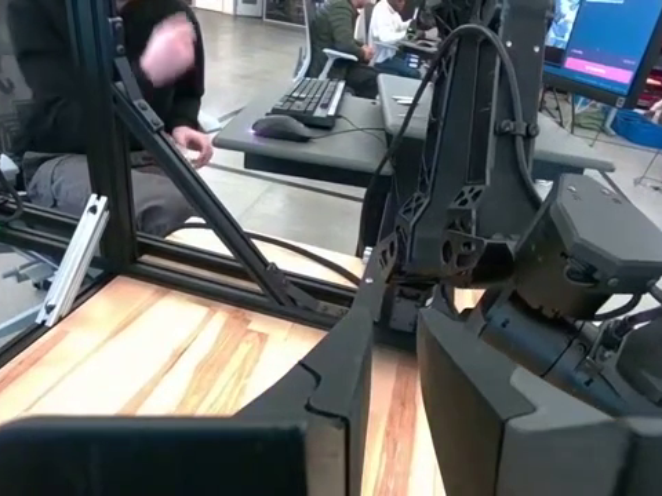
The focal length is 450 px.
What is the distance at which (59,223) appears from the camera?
0.633 m

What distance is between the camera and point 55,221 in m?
0.634

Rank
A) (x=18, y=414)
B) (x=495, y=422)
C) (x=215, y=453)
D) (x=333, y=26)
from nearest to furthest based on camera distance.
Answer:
(x=215, y=453) < (x=495, y=422) < (x=18, y=414) < (x=333, y=26)

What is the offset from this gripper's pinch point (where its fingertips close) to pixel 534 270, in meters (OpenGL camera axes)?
(0.103, 0.006, -0.146)

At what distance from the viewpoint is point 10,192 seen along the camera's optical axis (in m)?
0.657

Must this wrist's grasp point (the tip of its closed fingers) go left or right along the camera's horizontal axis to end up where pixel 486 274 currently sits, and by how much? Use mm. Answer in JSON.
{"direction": "right", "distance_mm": 91}

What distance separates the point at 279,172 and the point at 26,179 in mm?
685

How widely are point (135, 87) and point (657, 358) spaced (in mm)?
500

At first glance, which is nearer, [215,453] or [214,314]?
[215,453]

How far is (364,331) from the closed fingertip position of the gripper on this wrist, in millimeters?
21

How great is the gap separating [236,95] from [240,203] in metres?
1.255

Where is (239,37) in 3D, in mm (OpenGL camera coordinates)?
(-1053, 2435, -5220)

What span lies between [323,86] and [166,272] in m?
0.898

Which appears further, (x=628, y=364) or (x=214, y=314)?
(x=214, y=314)

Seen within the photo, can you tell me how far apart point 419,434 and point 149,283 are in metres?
0.373

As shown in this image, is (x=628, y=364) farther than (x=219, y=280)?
No

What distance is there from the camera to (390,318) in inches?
20.07

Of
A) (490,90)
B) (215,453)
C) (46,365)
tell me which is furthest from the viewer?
(46,365)

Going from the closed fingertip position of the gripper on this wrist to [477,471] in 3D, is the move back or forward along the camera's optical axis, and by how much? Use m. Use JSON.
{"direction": "back", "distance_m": 0.042}

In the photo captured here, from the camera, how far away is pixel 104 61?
44.8cm

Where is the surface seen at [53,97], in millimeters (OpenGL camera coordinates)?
(-632, 344, -1045)

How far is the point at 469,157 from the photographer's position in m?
0.353

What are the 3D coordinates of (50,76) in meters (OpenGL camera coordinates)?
(-0.624, 0.383, -1.021)

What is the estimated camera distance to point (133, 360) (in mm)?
462

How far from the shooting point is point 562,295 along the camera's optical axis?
0.794ft

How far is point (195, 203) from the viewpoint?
501 millimetres

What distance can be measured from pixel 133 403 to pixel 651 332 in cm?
41.7
